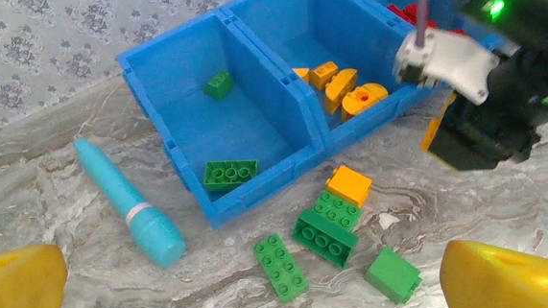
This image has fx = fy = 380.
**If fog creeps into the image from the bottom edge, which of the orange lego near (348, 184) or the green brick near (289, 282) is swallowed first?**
the green brick

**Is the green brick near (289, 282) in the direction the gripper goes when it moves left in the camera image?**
no

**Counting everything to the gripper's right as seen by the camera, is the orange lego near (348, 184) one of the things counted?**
yes

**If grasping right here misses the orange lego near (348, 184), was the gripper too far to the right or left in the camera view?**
left

